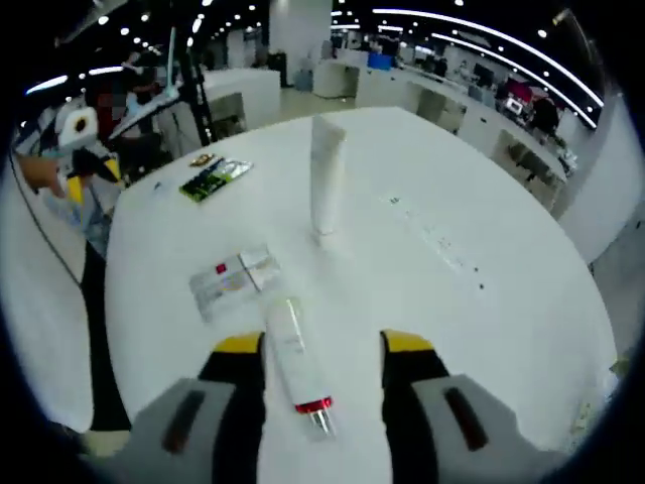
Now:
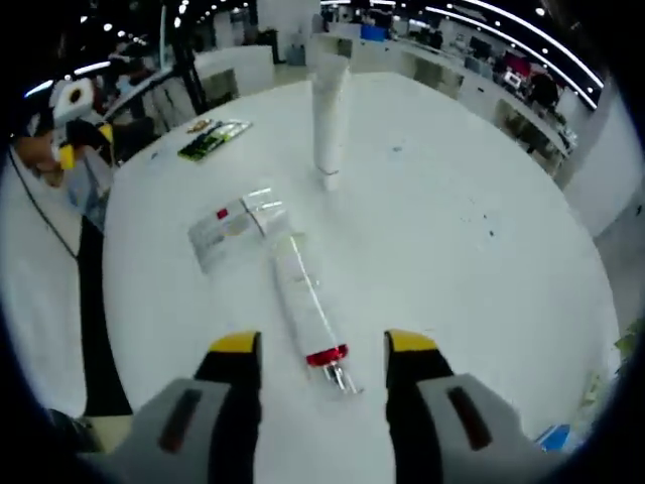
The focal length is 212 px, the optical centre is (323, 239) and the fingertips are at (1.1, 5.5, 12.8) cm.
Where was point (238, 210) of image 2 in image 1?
[236, 266]
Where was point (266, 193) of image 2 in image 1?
[263, 251]
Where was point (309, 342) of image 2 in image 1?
[299, 395]
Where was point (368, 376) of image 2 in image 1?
[350, 419]
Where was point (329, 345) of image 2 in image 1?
[316, 397]
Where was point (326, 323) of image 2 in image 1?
[314, 379]
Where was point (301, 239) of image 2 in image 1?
[295, 302]
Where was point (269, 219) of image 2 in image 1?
[266, 278]
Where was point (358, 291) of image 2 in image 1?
[345, 349]
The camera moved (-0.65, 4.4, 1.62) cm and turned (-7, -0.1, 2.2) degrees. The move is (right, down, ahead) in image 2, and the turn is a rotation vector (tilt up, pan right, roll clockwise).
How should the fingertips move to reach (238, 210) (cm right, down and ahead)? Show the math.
Same point in image 1: (236, 266)
Lens distortion: too large to triangulate
Depth ≈ 24.1 cm
Right of the camera ≈ -10.4 cm
Down from the camera ≈ -3.6 cm
From the fingertips = (right, down, depth) - fingertips = (-10.4, -3.6, 24.1) - (1.1, 5.5, 12.8) = (-11.5, -9.1, 11.3) cm
If I closed now, would that point be between the fingertips? no
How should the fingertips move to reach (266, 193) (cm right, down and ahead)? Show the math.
Same point in image 1: (263, 251)
Lens distortion: too large to triangulate
Depth ≈ 26.2 cm
Right of the camera ≈ -7.4 cm
Down from the camera ≈ -6.0 cm
From the fingertips = (right, down, depth) - fingertips = (-7.4, -6.0, 26.2) - (1.1, 5.5, 12.8) = (-8.5, -11.5, 13.4) cm
If I closed now, would that point be between the fingertips? no
